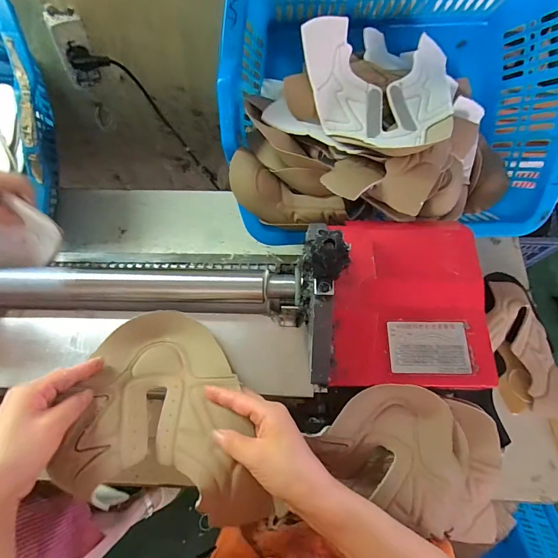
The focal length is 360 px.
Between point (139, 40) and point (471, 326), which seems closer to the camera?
point (471, 326)

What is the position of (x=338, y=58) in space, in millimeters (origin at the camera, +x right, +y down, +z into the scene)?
(86, -319, 516)

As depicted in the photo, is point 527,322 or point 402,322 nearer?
point 402,322

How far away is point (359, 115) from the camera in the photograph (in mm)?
532

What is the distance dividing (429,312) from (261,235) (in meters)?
0.28

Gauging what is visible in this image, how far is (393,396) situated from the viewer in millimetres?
437

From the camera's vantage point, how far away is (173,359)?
0.42m

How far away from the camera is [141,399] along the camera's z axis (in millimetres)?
382

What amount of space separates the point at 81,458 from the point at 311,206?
1.386 feet

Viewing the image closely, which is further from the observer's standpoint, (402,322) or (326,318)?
(402,322)

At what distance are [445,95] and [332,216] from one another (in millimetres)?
249

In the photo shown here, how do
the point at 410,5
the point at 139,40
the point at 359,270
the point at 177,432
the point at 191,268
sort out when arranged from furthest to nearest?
the point at 139,40 > the point at 410,5 > the point at 191,268 > the point at 359,270 > the point at 177,432

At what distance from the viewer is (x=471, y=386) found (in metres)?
0.43

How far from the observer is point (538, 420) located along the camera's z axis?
57.7 centimetres

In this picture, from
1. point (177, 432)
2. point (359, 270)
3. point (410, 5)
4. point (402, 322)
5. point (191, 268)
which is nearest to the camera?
point (177, 432)

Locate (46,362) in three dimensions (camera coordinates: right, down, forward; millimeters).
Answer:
(-287, 103, 440)

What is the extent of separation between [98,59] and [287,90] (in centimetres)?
35.1

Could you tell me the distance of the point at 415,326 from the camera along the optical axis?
452 millimetres

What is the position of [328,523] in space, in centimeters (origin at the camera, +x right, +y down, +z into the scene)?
(4.1, 20.5, 30.0)

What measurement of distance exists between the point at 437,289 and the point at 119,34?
0.67 meters

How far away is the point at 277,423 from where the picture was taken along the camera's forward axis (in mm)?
332

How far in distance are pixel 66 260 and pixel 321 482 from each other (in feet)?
1.51

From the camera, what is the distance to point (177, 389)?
1.292 feet
